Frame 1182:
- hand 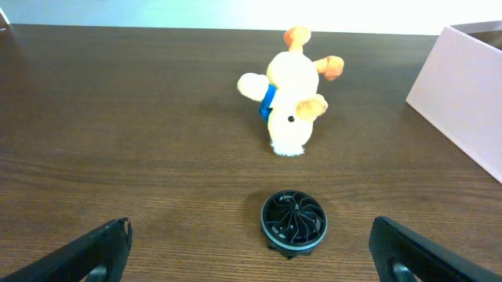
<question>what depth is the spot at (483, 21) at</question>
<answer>20.3 in</answer>
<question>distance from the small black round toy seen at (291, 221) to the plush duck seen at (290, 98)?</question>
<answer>5.1 in</answer>
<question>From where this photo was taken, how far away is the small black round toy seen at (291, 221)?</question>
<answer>7.7 in</answer>
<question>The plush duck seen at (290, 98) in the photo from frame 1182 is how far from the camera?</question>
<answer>10.6 in</answer>
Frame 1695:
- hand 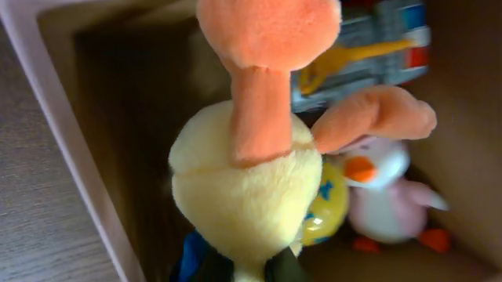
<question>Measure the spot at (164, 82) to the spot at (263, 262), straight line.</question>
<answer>5.3 in</answer>
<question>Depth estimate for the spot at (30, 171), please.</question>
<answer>6.3 in</answer>
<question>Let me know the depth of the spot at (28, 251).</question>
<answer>6.6 in</answer>
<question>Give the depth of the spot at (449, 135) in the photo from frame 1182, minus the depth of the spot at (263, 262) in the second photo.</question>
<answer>9.0 in</answer>
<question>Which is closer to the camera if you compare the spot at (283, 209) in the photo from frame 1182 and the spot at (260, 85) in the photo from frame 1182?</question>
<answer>the spot at (283, 209) in the photo from frame 1182</answer>
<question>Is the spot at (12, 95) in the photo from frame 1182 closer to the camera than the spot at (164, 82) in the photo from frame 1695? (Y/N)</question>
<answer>N</answer>
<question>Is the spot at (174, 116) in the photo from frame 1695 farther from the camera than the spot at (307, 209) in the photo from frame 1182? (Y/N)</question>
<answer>N</answer>
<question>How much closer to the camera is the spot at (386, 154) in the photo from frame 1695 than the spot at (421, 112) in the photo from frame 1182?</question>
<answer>6.8 in</answer>
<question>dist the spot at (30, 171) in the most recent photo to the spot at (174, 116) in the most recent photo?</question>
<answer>3.7 in</answer>
